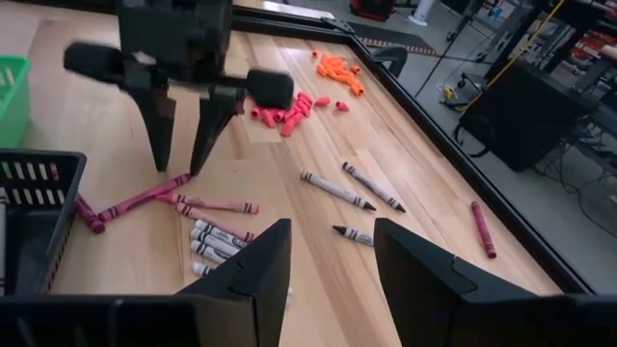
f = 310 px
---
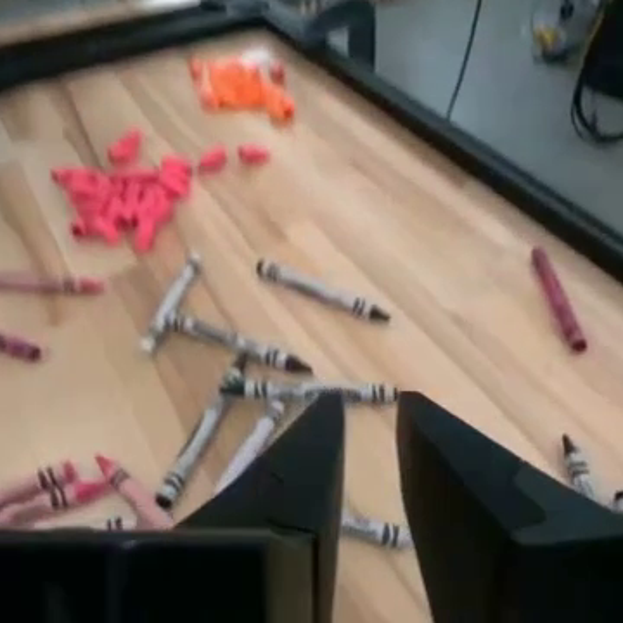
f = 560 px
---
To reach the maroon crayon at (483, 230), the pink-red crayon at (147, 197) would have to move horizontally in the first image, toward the right.
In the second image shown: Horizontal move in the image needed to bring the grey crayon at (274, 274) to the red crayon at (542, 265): right.
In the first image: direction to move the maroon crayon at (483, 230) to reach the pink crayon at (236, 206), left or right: left
